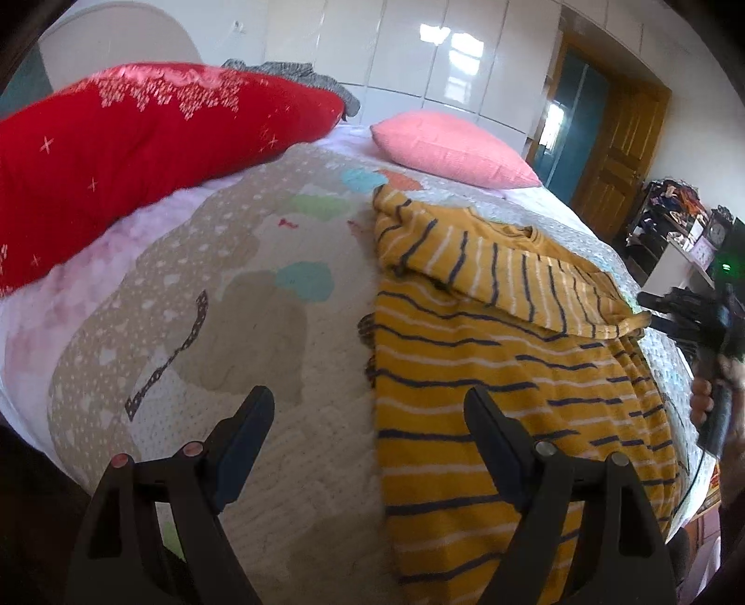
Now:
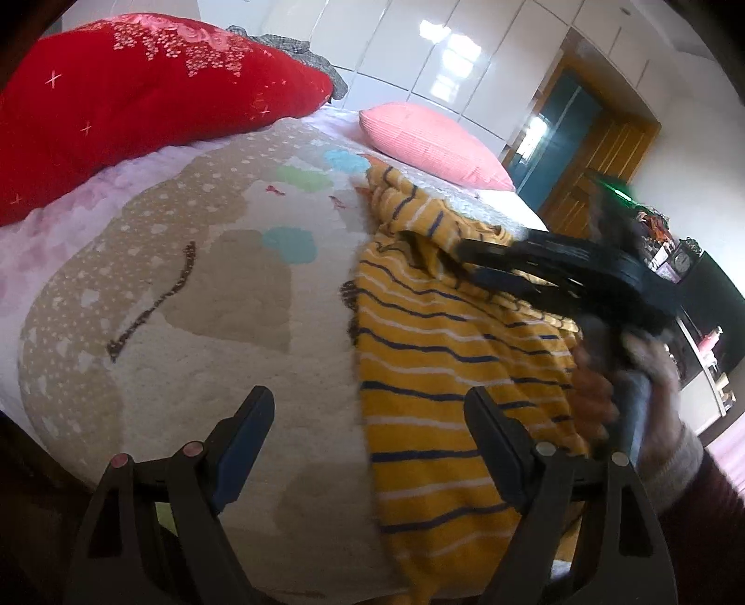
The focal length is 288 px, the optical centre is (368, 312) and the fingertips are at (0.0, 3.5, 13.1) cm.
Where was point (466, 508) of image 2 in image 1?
[491, 553]
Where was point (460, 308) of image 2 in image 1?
[492, 328]
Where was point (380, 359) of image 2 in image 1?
[399, 402]
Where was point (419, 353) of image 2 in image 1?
[445, 389]
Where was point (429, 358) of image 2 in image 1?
[456, 393]
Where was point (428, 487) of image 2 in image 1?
[449, 535]
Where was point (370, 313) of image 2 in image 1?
[389, 350]
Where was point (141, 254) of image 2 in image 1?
[154, 308]
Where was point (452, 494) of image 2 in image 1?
[478, 542]
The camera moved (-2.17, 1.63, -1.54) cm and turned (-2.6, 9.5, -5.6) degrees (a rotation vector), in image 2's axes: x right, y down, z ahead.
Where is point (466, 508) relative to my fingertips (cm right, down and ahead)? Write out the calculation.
In image 1: (491, 553)
Lens distortion: too large to triangulate
Depth by eye ~ 13.5 cm
Right of the camera ~ 5.8 cm
Down from the camera ~ 11.7 cm
From the fingertips = (right, down, depth) - fingertips = (5.8, 11.7, 13.5) - (0.0, 3.5, 13.1) = (5.8, 8.2, 0.4) cm
Between the fingers? no
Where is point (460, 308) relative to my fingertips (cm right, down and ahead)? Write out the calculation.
In image 1: (492, 328)
Lens distortion: too large to triangulate
Depth by eye ~ 26.9 cm
Right of the camera ~ 8.9 cm
Down from the camera ~ -0.4 cm
From the fingertips = (right, down, depth) - fingertips = (8.9, -0.4, 26.9) - (0.0, 3.5, 13.1) = (8.9, -3.9, 13.8) cm
Between the fingers? no
